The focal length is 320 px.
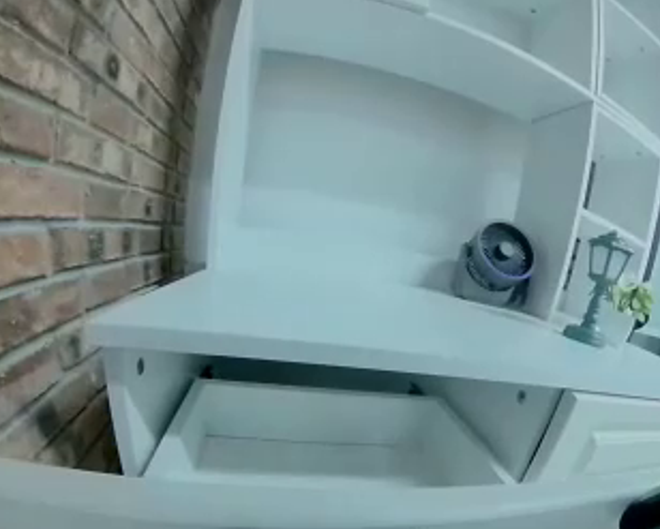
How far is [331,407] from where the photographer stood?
1.235ft

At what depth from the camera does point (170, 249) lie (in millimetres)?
714

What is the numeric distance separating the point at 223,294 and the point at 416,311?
0.23 m

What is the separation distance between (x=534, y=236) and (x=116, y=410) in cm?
86.5

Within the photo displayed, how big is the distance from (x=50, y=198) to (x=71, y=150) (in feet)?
0.22

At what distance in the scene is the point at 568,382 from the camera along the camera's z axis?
23.3 cm

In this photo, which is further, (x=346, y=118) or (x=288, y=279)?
(x=346, y=118)

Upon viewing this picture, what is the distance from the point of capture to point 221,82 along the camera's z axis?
80.7 cm

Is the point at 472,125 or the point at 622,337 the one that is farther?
the point at 472,125

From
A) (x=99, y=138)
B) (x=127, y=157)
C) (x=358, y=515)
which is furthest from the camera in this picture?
(x=127, y=157)

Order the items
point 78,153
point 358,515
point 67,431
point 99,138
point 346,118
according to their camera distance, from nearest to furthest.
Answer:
point 358,515, point 67,431, point 78,153, point 99,138, point 346,118

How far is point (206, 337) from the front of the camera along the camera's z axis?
193mm

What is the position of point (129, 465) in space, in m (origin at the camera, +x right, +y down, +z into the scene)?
(-0.171, 0.154, 0.207)

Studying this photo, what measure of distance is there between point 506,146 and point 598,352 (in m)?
0.73

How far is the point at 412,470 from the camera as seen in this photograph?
326 mm

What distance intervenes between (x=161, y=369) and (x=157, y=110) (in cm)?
49.9

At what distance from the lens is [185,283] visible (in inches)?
14.77

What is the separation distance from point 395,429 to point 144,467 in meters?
0.32

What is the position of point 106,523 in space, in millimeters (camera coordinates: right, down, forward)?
(-67, 68, 61)

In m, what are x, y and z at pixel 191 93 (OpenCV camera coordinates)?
(-0.311, -0.414, 0.742)

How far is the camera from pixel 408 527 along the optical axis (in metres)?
0.07

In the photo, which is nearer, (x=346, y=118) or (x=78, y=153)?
(x=78, y=153)

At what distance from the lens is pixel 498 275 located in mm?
653
